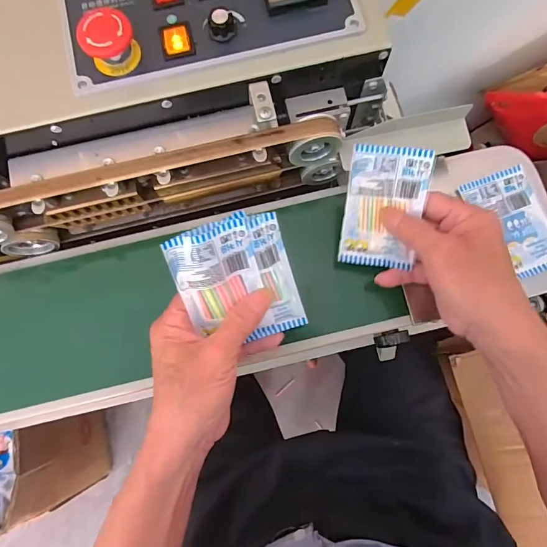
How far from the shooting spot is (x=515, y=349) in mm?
277

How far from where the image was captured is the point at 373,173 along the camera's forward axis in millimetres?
335

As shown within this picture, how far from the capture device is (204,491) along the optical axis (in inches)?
16.64

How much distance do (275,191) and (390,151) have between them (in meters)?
0.130

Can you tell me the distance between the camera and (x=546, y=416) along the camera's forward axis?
0.278 meters

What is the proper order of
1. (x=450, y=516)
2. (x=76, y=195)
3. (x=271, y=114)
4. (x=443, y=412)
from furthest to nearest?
(x=443, y=412)
(x=450, y=516)
(x=76, y=195)
(x=271, y=114)

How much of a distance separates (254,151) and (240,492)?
0.359 metres

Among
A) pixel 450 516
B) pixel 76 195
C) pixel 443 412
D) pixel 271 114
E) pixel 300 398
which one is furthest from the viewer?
pixel 300 398

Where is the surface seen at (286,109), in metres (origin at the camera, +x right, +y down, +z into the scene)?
(0.011, -0.141, 0.337)

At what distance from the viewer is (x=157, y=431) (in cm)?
27.3

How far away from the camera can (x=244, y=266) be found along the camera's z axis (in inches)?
11.90

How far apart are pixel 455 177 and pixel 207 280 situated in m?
0.291

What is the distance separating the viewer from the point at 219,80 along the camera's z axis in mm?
306

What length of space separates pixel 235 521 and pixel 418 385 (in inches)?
10.42

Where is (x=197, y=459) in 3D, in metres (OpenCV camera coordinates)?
(-0.056, 0.137, 0.289)

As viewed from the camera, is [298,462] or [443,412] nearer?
[298,462]

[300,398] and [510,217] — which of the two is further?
[300,398]

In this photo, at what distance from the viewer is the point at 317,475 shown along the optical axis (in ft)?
1.471

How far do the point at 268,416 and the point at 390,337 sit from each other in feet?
0.848

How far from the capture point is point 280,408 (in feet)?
3.265

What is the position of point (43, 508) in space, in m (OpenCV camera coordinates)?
(-0.405, 0.415, 0.692)

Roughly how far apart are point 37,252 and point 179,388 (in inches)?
9.22

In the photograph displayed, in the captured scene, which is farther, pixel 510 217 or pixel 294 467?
pixel 294 467
